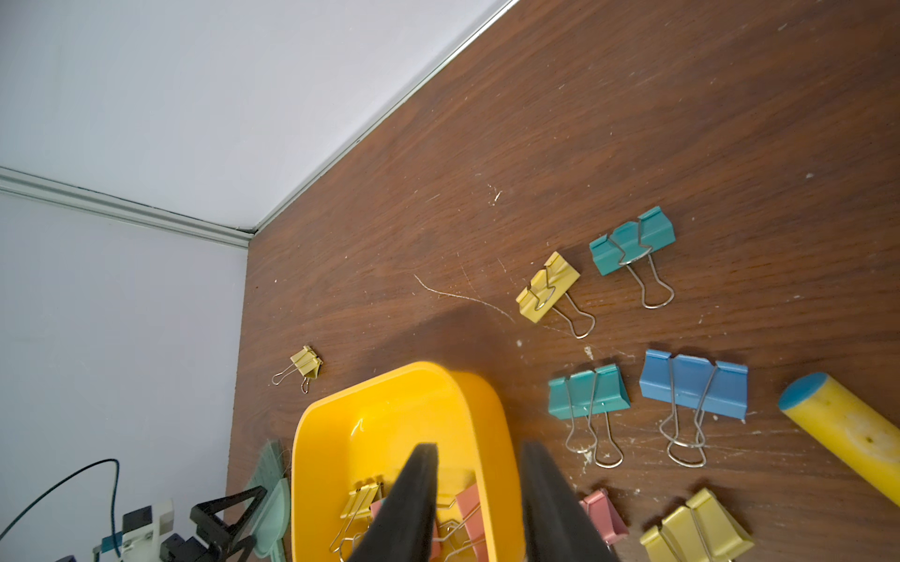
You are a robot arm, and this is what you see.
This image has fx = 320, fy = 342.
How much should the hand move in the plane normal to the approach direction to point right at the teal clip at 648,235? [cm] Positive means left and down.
(-12, -2)

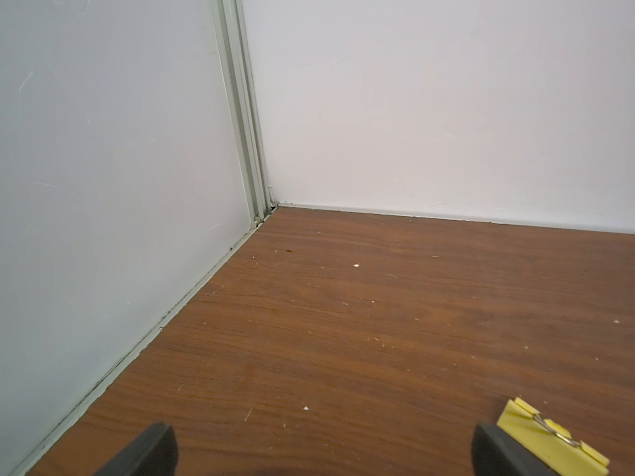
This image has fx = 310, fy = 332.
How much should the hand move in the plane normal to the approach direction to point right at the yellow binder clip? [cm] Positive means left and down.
(-15, 9)

